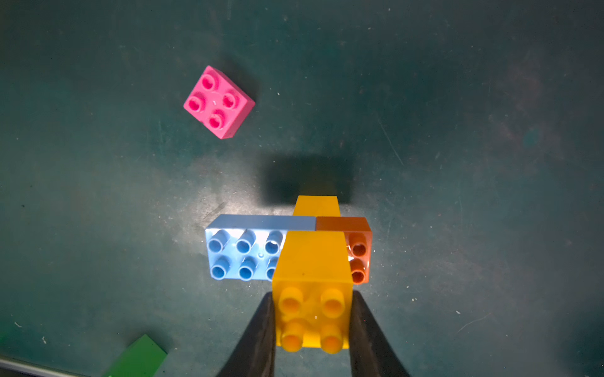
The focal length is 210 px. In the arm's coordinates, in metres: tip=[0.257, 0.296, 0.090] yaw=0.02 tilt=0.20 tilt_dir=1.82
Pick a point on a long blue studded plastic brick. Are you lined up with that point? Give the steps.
Long blue studded plastic brick: at (242, 254)
Spot straight below the gripper: (307, 305)
Gap right in the image ≈ -0.037 m
Gap up in the image ≈ 0.009 m
Image right, in the arm's axes = (cos(yaw), sin(yaw)) = (cos(0.02), sin(0.02)) = (1.000, 0.020)
Image up, in the arm's axes = (-sin(yaw), cos(yaw)) = (-0.020, 1.000)
Move = gap right × image right + gap up × image up = -0.037 × (1.000, 0.020) + 0.009 × (-0.020, 1.000) = (-0.037, 0.008) m
Goal = tip + move = (0.257, 0.296) + (-0.037, 0.008) = (0.220, 0.304) m
Length of the move = √((-0.037)² + 0.008²) = 0.038 m
Lined up (within 0.02 m)? 0.038 ≥ 0.02, so no
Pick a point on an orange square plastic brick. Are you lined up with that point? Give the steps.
Orange square plastic brick: at (358, 251)
Spot straight below the gripper: (307, 305)
Gap right in the image ≈ 0.026 m
Gap up in the image ≈ 0.011 m
Image right, in the arm's axes = (cos(yaw), sin(yaw)) = (cos(0.02), sin(0.02)) = (1.000, 0.020)
Image up, in the arm's axes = (-sin(yaw), cos(yaw)) = (-0.020, 1.000)
Move = gap right × image right + gap up × image up = 0.026 × (1.000, 0.020) + 0.011 × (-0.020, 1.000) = (0.026, 0.012) m
Goal = tip + move = (0.257, 0.296) + (0.026, 0.012) = (0.283, 0.308) m
Length of the move = √(0.026² + 0.012²) = 0.029 m
Lined up (within 0.02 m)? 0.029 ≥ 0.02, so no
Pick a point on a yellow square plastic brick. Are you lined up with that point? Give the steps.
Yellow square plastic brick: at (313, 313)
Spot straight below the gripper: (307, 305)
Gap right in the image ≈ 0.003 m
Gap up in the image ≈ 0.011 m (measured in the arm's xy plane; from this camera angle, the point appears below the landing spot)
Image right, in the arm's axes = (cos(yaw), sin(yaw)) = (cos(0.02), sin(0.02)) = (1.000, 0.020)
Image up, in the arm's axes = (-sin(yaw), cos(yaw)) = (-0.020, 1.000)
Move = gap right × image right + gap up × image up = 0.003 × (1.000, 0.020) + 0.011 × (-0.020, 1.000) = (0.003, 0.011) m
Goal = tip + move = (0.257, 0.296) + (0.003, 0.011) = (0.260, 0.307) m
Length of the move = √(0.003² + 0.011²) = 0.011 m
Lined up (within 0.02 m)? 0.011 < 0.02, so yes
